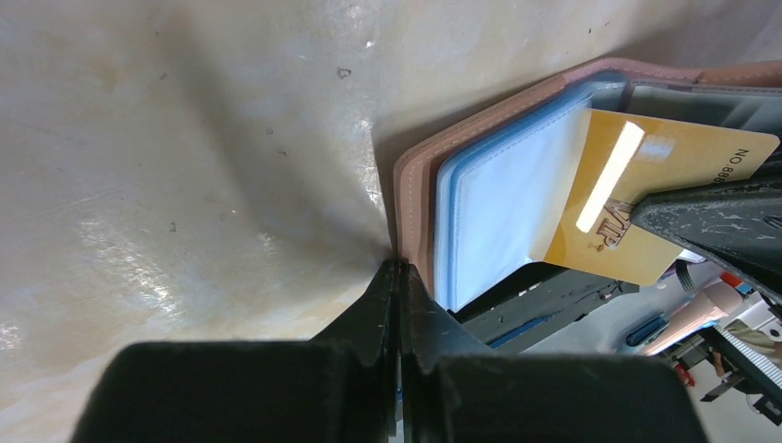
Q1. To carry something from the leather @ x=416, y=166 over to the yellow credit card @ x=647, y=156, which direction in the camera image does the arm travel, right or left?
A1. Right

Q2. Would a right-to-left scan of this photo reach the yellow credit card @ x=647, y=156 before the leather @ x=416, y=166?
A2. Yes

